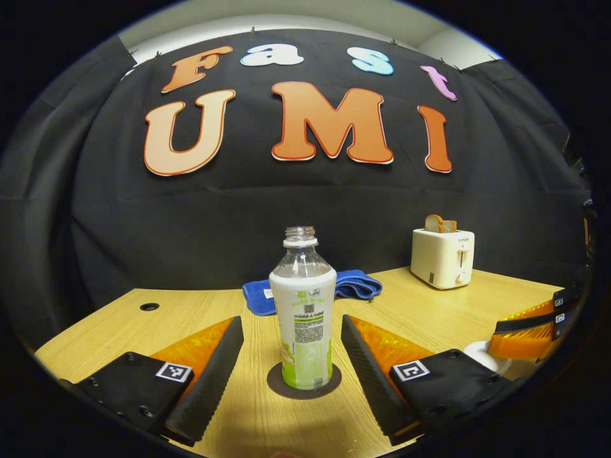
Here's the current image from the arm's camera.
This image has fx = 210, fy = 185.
| closer: the spot at pixel (387, 187) or the spot at pixel (149, 307) | The spot at pixel (149, 307) |
| depth gap the spot at pixel (410, 102) vs the spot at pixel (197, 161) | 7 centimeters |
| farther one between the spot at pixel (153, 208) and the spot at pixel (384, 153) | The spot at pixel (384, 153) |
| distance camera to the spot at pixel (300, 123) | 45 centimeters |
| straight-line distance the spot at pixel (153, 208) to the spot at pixel (300, 123) | 46 centimeters |
